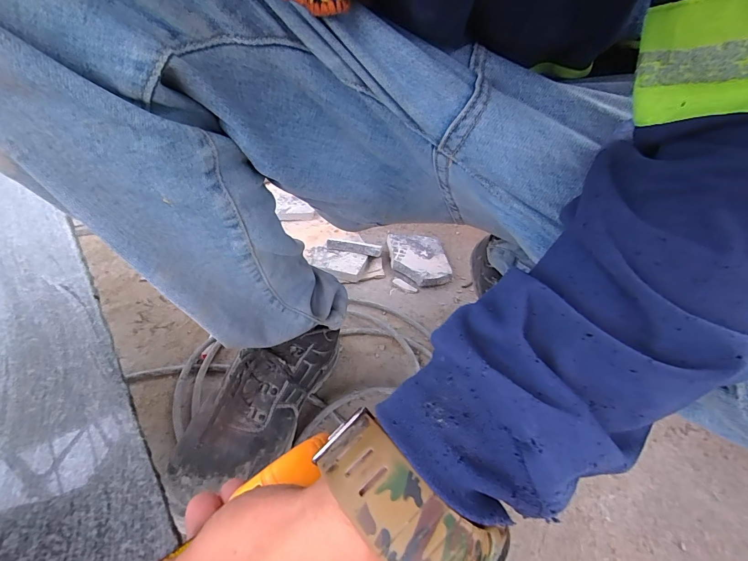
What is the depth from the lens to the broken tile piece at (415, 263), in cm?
76.2
